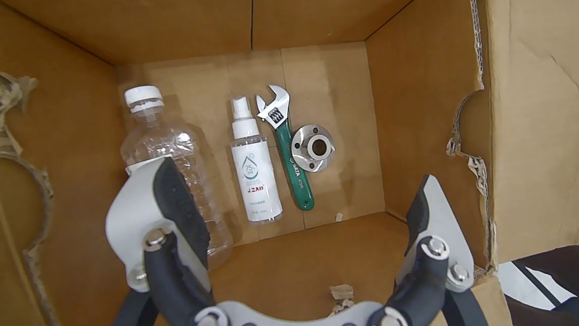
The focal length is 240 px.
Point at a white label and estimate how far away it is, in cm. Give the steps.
Location: (253, 165)
Endpoints: (248, 145), (266, 220)
Span in pixels = sqrt((266 - 248)**2 + (220 - 145)**2) = 77 px
Actual span ~ 8.4 cm
Depth = focal length * actual span / span in pixels = 240 * 8.4 / 77 = 26.2 cm
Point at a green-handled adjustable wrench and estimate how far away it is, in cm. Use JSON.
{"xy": [273, 113], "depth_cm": 28.0}
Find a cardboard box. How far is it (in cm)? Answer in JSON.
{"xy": [428, 54], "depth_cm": 21.3}
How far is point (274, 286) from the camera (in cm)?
21.3
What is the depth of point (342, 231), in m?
0.293
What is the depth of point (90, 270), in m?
0.164
